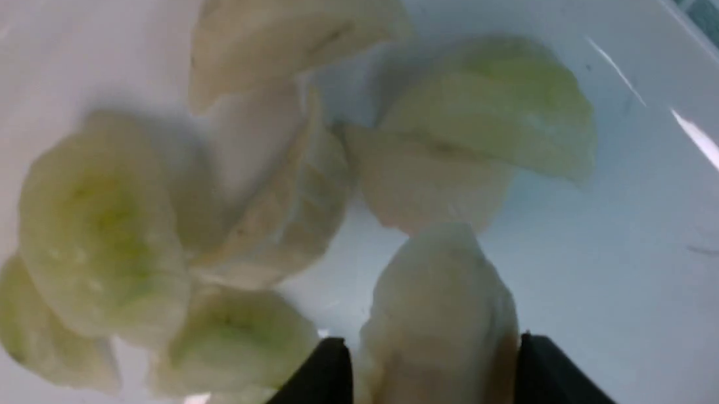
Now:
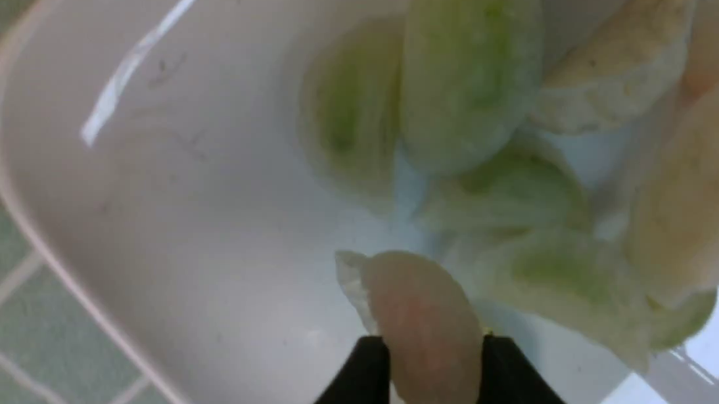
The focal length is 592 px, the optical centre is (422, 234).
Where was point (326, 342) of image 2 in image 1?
out of view
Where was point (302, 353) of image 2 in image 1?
out of view
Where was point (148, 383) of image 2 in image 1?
out of view
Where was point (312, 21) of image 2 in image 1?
out of view
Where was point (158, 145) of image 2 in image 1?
out of view
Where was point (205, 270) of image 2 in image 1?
out of view
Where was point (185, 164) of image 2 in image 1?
out of view
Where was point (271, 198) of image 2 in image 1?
out of view
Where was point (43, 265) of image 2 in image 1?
out of view
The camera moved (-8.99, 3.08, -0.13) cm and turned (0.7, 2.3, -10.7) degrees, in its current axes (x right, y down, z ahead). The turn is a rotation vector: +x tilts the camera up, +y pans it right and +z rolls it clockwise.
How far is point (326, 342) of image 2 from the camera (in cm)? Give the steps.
Match in image 1: out of view, so can't triangulate
Depth ≈ 15.7 cm
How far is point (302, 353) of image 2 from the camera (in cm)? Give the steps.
Match in image 1: out of view, so can't triangulate
Depth ≈ 15.6 cm
